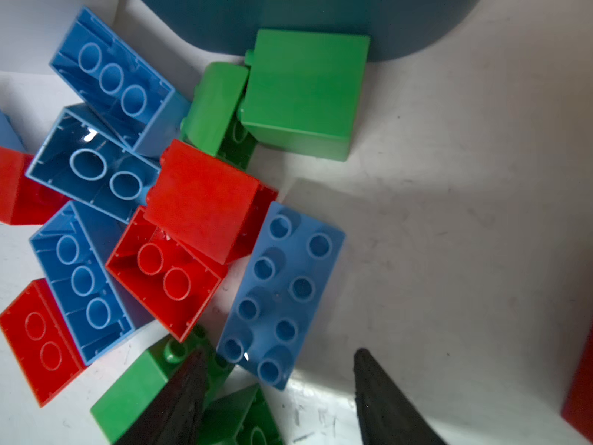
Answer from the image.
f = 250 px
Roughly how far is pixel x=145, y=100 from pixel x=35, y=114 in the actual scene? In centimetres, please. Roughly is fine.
I'd say 10 cm.

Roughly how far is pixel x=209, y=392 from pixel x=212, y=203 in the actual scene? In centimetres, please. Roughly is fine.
I'd say 7 cm.

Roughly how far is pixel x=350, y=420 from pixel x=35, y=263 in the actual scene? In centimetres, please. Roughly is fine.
I'd say 19 cm.

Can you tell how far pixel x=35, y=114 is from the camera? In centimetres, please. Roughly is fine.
Around 14 cm.

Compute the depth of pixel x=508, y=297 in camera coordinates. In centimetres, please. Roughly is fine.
Maybe 10 cm.

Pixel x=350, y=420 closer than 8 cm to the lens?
No.

